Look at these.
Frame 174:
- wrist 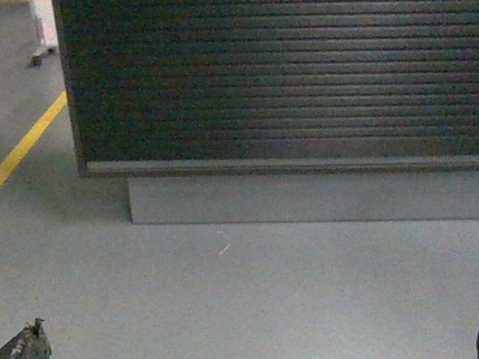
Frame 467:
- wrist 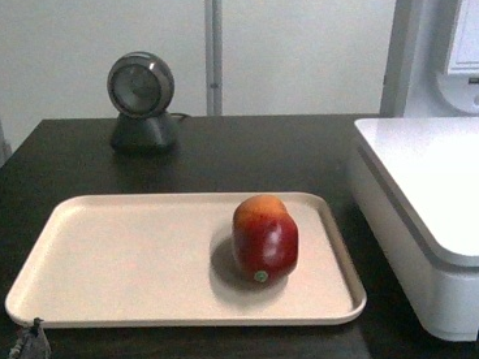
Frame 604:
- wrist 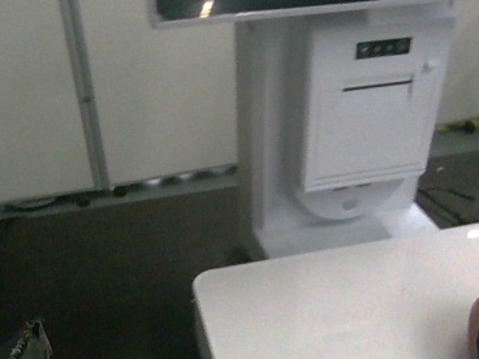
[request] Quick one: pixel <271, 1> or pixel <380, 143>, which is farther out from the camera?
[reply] Pixel <380, 143> is the more distant one.
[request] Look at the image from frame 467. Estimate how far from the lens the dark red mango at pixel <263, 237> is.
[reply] Depth: 44.0cm.
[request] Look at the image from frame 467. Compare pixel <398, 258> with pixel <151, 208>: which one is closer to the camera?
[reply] Pixel <398, 258> is nearer the lens.
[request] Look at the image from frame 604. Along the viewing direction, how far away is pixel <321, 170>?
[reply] Approximately 47.2cm.
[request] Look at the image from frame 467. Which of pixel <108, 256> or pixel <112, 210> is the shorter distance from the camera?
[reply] The closer one is pixel <108, 256>.
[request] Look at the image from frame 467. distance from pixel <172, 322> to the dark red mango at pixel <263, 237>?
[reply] About 10.4cm, straight-line.
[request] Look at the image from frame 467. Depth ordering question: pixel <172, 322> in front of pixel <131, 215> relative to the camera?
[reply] Yes.
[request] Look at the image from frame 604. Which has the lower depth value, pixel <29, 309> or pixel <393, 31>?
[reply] pixel <393, 31>
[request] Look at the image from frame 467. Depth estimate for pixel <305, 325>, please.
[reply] Estimated at 41.1cm.
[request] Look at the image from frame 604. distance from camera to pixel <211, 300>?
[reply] Roughly 41.1cm from the viewpoint.
